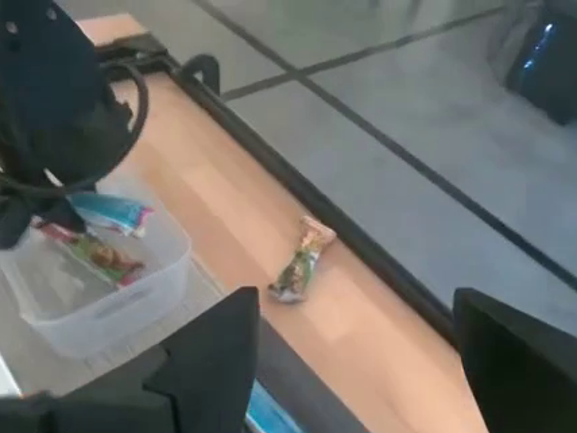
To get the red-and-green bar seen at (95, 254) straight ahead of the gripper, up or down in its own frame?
down
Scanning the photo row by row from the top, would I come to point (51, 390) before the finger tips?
no
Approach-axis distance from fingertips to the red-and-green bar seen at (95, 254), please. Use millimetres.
roughly 305 mm
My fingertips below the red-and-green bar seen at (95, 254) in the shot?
yes
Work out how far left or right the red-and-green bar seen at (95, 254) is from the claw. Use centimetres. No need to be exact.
left 23 cm
